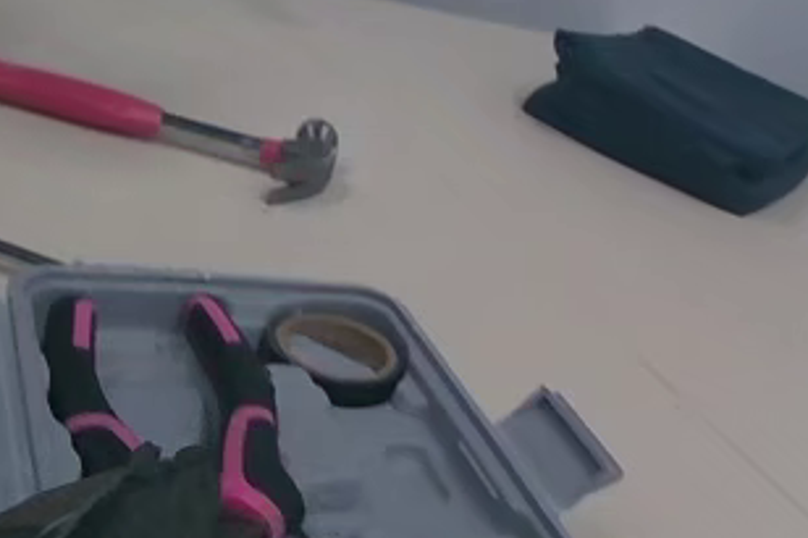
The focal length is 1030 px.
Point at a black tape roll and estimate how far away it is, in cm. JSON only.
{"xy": [358, 339], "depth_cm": 32.1}
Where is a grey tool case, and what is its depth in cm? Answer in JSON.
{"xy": [415, 484], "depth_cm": 26.6}
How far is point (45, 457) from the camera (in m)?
0.225
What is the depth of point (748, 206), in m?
0.684
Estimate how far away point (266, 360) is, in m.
0.301
